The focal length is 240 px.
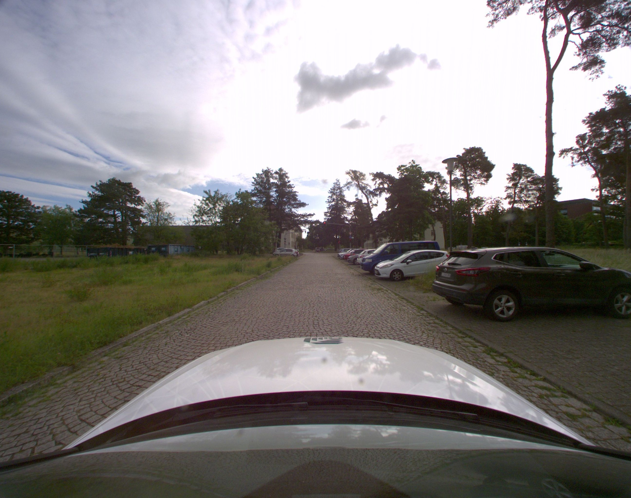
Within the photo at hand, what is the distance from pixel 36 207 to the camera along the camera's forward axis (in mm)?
64422

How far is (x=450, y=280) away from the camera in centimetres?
577

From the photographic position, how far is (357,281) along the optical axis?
36.5 ft

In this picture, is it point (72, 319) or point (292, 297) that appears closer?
point (72, 319)

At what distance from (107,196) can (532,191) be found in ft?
332

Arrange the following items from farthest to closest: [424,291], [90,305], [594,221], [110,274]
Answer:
[594,221]
[110,274]
[424,291]
[90,305]

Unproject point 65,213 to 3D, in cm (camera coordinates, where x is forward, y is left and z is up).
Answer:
(5803, 6257, 834)

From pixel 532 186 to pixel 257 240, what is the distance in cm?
6273

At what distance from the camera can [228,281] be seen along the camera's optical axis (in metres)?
10.2

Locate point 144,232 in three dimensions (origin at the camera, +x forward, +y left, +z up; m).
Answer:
(57.97, 43.08, 3.69)

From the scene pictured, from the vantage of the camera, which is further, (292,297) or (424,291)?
(424,291)

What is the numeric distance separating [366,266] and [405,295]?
6.26 metres

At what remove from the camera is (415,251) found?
11.9 m

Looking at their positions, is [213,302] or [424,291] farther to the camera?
[424,291]

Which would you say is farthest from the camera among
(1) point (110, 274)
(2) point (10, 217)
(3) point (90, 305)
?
(2) point (10, 217)

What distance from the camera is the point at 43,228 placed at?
58488mm

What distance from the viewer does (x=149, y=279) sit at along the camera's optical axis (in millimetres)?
11251

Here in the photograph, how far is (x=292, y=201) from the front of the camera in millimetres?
56506

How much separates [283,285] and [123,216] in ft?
211

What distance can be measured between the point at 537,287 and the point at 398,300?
10.7ft

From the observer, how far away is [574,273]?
516 cm

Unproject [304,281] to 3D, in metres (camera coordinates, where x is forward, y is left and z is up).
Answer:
(11.07, 0.72, -1.55)

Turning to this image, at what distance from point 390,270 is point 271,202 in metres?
45.6
